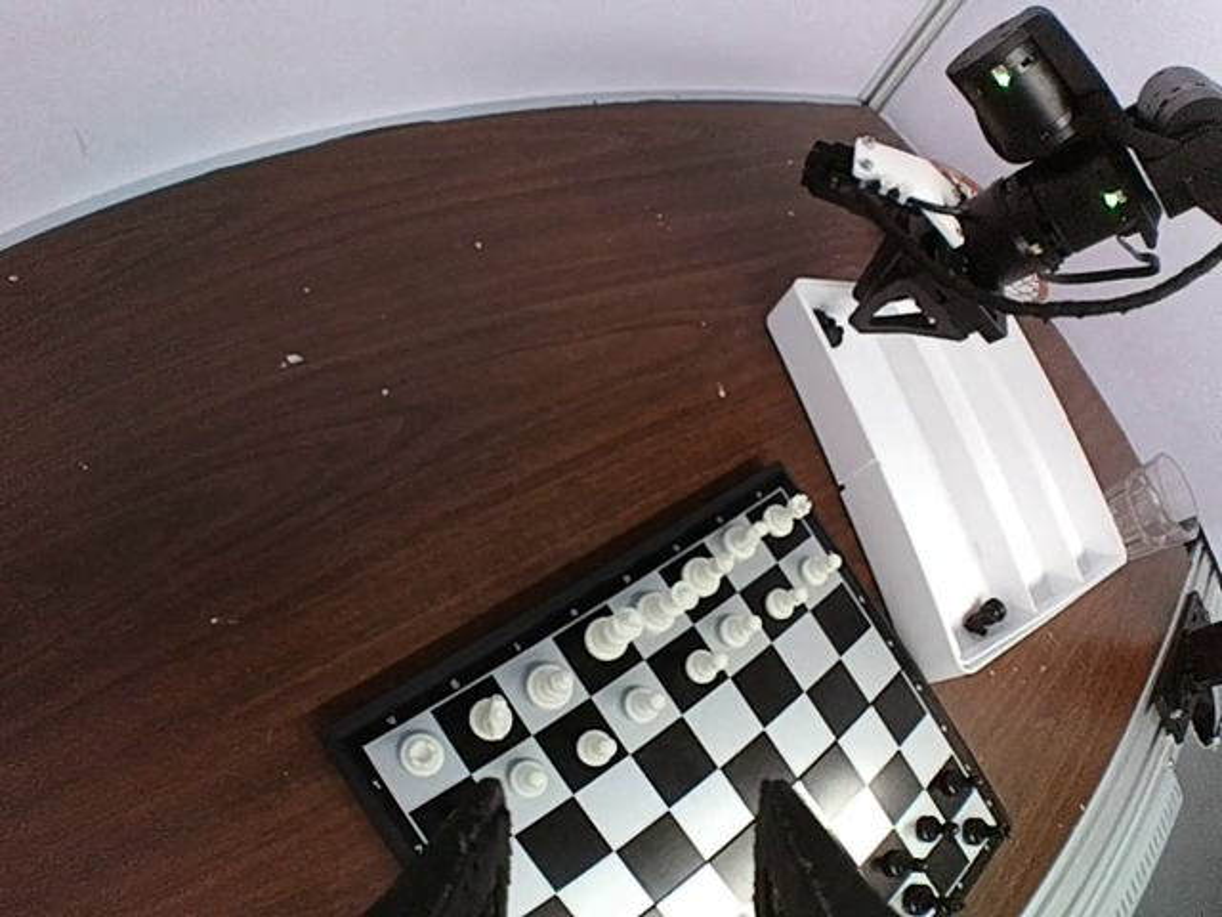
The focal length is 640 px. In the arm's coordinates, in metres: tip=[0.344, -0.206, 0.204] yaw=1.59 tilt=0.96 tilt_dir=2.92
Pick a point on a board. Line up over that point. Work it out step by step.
Board: at (821, 707)
Going straight down, the gripper lands at: (491, 797)
Gap right in the image ≈ 0.164 m
Gap up in the image ≈ 0.045 m
Image right, in the arm's axes = (cos(yaw), sin(yaw)) = (cos(1.59), sin(1.59)) = (-0.019, 1.000)
Image up, in the arm's axes = (-sin(yaw), cos(yaw)) = (-1.000, -0.019)
Move = gap right × image right + gap up × image up = 0.164 × (-0.019, 1.000) + 0.045 × (-1.000, -0.019) = (-0.048, 0.163) m
Goal = tip + move = (0.344, -0.206) + (-0.048, 0.163) = (0.296, -0.043) m
Distance to move = √((-0.048)² + 0.163²) = 0.170 m
Lined up already (within 0.02 m)? 0.170 ≥ 0.02, so no
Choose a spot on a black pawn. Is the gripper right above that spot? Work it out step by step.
Black pawn: at (930, 830)
Going straight down, the gripper lands at: (491, 797)
Gap right in the image ≈ 0.236 m
Gap up in the image ≈ -0.030 m
Image right, in the arm's axes = (cos(yaw), sin(yaw)) = (cos(1.59), sin(1.59)) = (-0.019, 1.000)
Image up, in the arm's axes = (-sin(yaw), cos(yaw)) = (-1.000, -0.019)
Move = gap right × image right + gap up × image up = 0.236 × (-0.019, 1.000) + (-0.030) × (-1.000, -0.019) = (0.026, 0.237) m
Goal = tip + move = (0.344, -0.206) + (0.026, 0.237) = (0.370, 0.031) m
Distance to move = √(0.026² + 0.237²) = 0.238 m
Lined up (within 0.02 m)? 0.238 ≥ 0.02, so no
